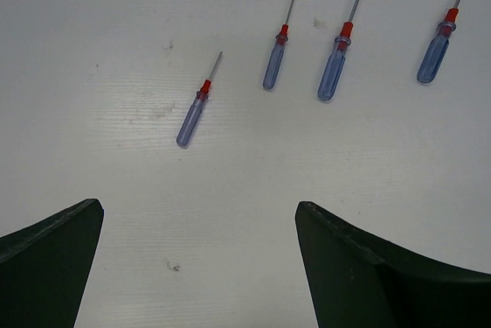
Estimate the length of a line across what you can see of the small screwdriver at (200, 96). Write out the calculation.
Actual span ≈ 13.0 cm
Endpoints: (180, 146), (219, 53)
Apparent span = √((219 - 180)² + (146 - 53)²) = 101 px
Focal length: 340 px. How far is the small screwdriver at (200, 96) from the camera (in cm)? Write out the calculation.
Distance from the camera = focal length · actual span / apparent span = 340 · 13.0 / 101 = 43.8 cm
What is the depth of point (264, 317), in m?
0.401
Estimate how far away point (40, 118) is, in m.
0.418
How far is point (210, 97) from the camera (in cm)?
42.6
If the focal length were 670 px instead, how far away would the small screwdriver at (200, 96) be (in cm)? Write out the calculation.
Distance from the camera = focal length · actual span / apparent span = 670 · 13.0 / 101 = 86.2 cm
